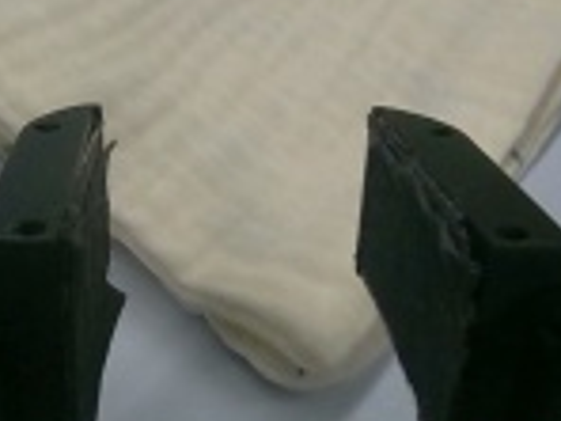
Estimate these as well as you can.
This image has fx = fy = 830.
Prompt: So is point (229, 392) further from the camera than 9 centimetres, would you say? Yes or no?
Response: Yes

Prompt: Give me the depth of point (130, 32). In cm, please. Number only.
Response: 18.9

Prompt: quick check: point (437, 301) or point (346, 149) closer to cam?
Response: point (437, 301)

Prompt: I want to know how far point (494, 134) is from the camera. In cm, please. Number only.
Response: 19.2

